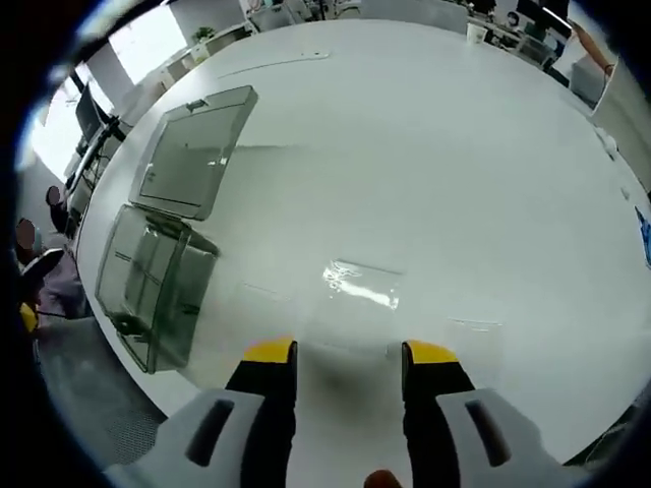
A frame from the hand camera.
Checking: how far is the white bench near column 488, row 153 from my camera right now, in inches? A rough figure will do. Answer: It's roughly 7 inches from the lens.
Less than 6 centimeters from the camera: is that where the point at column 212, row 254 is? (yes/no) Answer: No.
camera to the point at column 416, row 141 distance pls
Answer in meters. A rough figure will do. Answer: It's 0.18 meters away.
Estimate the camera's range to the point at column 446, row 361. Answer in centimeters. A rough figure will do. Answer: 8 centimeters, roughly.
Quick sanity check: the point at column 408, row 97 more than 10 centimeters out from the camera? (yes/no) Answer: Yes.
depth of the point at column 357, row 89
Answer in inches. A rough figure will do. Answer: It's roughly 9 inches from the lens.
